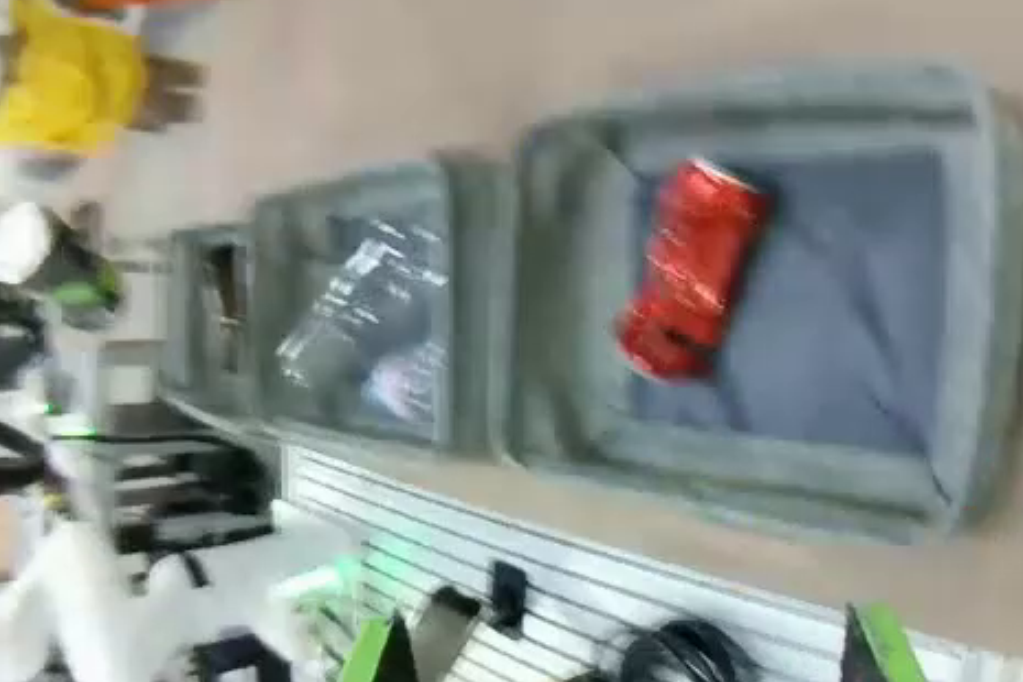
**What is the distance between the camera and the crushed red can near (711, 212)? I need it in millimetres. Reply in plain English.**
About 420mm.

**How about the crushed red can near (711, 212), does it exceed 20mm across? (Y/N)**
Y

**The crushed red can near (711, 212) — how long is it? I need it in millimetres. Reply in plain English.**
It comes to about 121mm.

